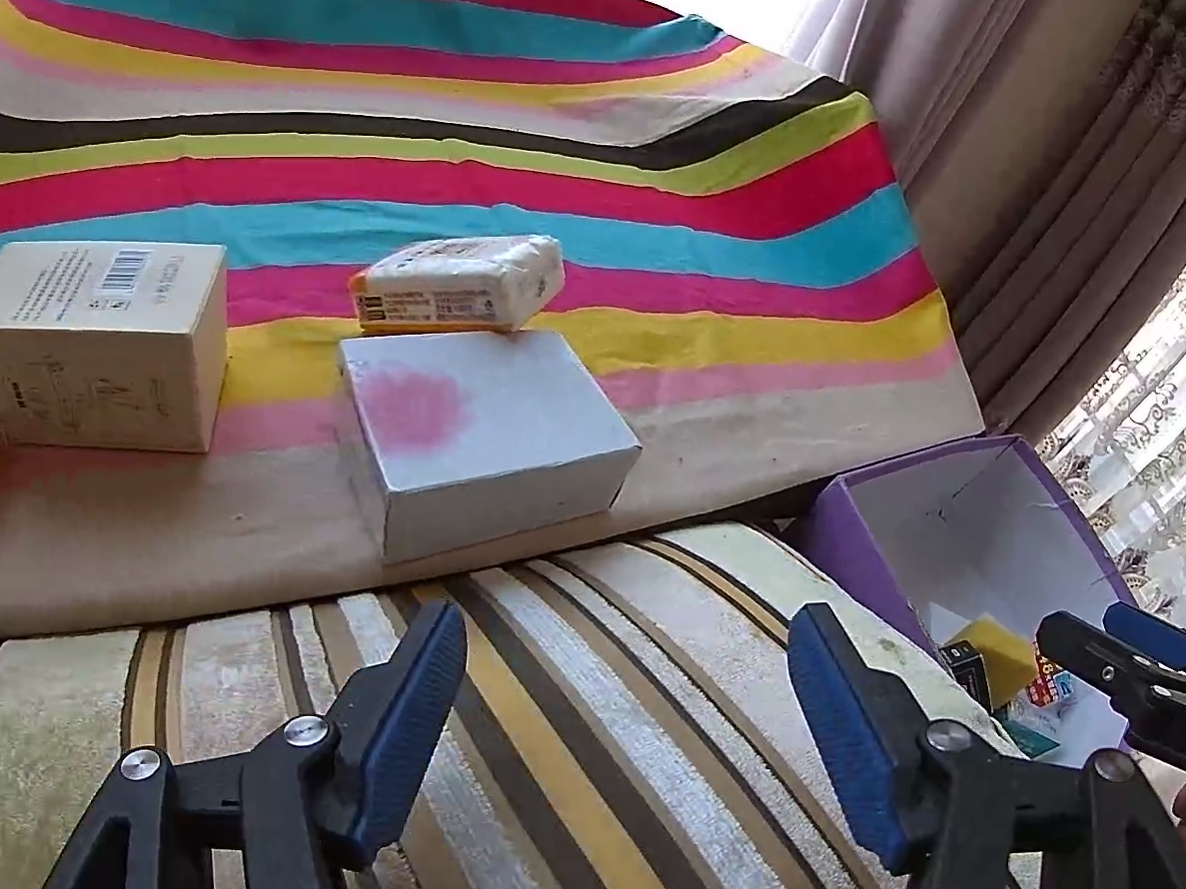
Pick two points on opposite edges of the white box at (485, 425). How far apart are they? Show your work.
Actual size ~ 7.2 cm
Edges: (461, 333), (514, 534)
Apparent size = sqrt((514 - 461)**2 + (534 - 333)**2) = 208 px
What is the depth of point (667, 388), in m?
0.301
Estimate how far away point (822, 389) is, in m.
0.368
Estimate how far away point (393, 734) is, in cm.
7.8
